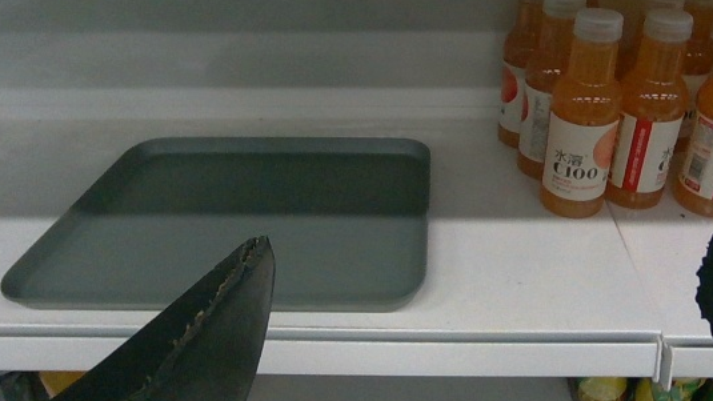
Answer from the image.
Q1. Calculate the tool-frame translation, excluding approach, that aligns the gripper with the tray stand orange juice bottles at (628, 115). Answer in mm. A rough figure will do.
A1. Right 166 millimetres / down 162 millimetres

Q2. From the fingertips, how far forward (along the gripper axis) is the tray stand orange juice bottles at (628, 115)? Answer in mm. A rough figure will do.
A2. 354 millimetres

